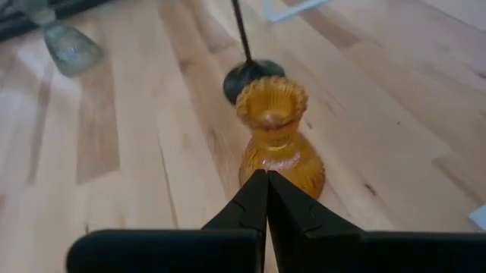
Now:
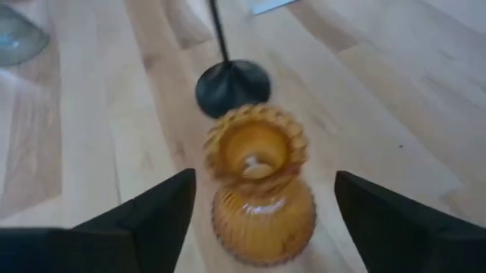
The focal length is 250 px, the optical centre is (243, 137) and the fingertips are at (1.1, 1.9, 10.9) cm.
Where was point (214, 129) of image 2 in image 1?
[241, 95]
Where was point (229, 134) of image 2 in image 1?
[253, 97]
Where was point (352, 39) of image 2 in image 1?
[356, 37]
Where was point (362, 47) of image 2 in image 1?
[365, 43]
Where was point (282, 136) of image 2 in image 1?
[289, 95]
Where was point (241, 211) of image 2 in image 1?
[263, 163]
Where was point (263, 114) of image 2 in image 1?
[276, 83]
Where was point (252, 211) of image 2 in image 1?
[271, 167]
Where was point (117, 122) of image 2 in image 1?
[161, 112]
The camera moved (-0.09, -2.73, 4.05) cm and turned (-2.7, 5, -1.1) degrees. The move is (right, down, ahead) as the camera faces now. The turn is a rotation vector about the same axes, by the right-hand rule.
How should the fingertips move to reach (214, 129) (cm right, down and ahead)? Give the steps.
In image 1: (241, 95)
Lens distortion: small
With the camera's turn undone = (241, 95) rotated by (2.7, -5, 1.1) degrees = (220, 82)
Parallax in y = 82 - 129 = -47 px
Pixels from centre = 82 - 137 = -55 px
Depth = (focal length * move down - pixels from centre * move ahead) / parallax = (250 * (-2.73) - (-55) * 4.05) / (-47) = (-682.5 - (-222.75)) / (-47) = -459.75 / (-47) = 9.8 cm
Right of the camera = (x - centre x) * depth / focal length = (214 - 243) * 9.8 / 250 = -1.1 cm
Down from the camera = (y - centre y) * depth / focal length = (129 - 137) * 9.8 / 250 = -0.3 cm
From the fingertips = (right, down, depth) - fingertips = (-1.1, -0.3, 9.8) - (1.1, 1.9, 10.9) = (-2.2, -2.2, -1.1) cm
Would the fingertips close on that exact spot? no
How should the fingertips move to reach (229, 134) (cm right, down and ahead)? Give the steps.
In image 1: (253, 97)
Lens distortion: small
With the camera's turn undone = (253, 97) rotated by (2.7, -5, 1.1) degrees = (232, 85)
Parallax in y = 85 - 134 = -49 px
Pixels from centre = 85 - 137 = -52 px
Depth = (focal length * move down - pixels from centre * move ahead) / parallax = (250 * (-2.73) - (-52) * 4.05) / (-49) = (-682.5 - (-210.6)) / (-49) = -471.9 / (-49) = 9.6 cm
Right of the camera = (x - centre x) * depth / focal length = (229 - 243) * 9.6 / 250 = -0.5 cm
Down from the camera = (y - centre y) * depth / focal length = (134 - 137) * 9.6 / 250 = -0.1 cm
From the fingertips = (right, down, depth) - fingertips = (-0.5, -0.1, 9.6) - (1.1, 1.9, 10.9) = (-1.6, -2.0, -1.3) cm
Would the fingertips close on that exact spot? no
